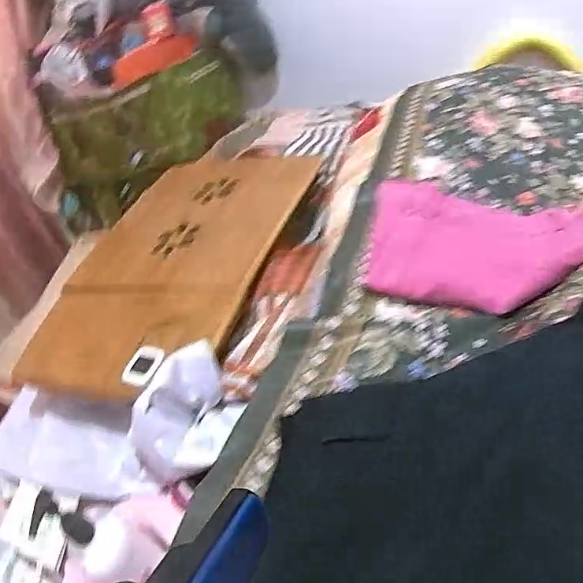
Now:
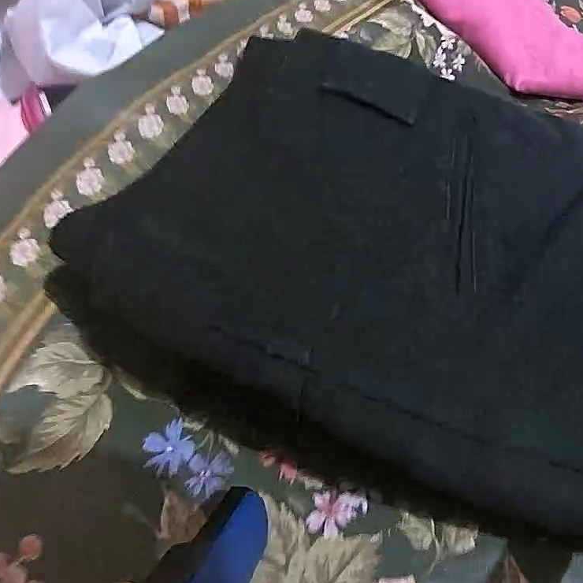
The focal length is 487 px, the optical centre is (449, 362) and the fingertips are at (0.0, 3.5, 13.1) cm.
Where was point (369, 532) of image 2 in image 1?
out of view
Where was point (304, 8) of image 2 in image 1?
[307, 369]
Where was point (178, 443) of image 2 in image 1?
out of view
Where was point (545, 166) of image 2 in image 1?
[482, 409]
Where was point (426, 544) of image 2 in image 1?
out of view
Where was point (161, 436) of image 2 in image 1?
out of view
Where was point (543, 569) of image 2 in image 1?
out of view
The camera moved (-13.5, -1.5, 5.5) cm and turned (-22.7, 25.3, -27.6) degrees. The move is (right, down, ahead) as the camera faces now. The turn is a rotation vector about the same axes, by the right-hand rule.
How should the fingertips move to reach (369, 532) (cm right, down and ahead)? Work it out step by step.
Match in image 1: out of view, so can't triangulate
Estimated depth ~ 11.6 cm
Right of the camera ~ -2.0 cm
Down from the camera ~ 4.3 cm
From the fingertips = (right, down, depth) - fingertips = (-2.0, 4.3, 11.6) - (0.0, 3.5, 13.1) = (-2.0, 0.8, -1.5) cm
Between the fingers? maybe
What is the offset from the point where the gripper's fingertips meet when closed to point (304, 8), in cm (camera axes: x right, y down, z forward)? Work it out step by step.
Match in image 1: (307, 369)
Lens distortion: too large to triangulate
Estimated depth ~ 21.5 cm
Right of the camera ~ -8.4 cm
Down from the camera ~ -20.4 cm
From the fingertips = (right, down, depth) - fingertips = (-8.4, -20.4, 21.5) - (0.0, 3.5, 13.1) = (-8.4, -23.9, 8.4) cm
Between the fingers? no
